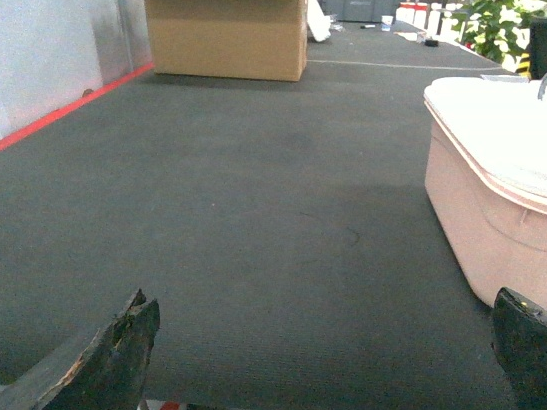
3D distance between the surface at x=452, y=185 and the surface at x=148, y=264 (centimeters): 36.0
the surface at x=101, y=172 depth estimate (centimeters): 67.3
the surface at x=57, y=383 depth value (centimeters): 6.8
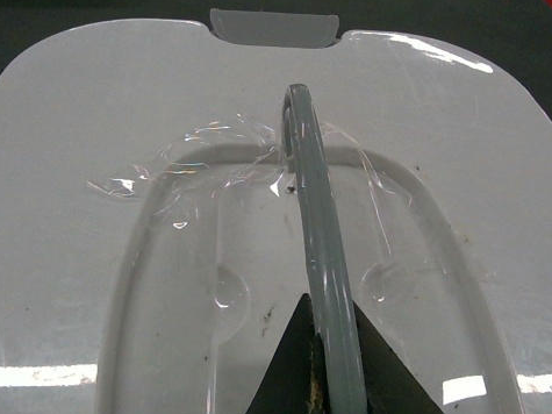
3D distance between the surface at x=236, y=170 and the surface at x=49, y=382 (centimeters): 8.1
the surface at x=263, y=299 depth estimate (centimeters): 12.5
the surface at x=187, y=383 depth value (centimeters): 11.1
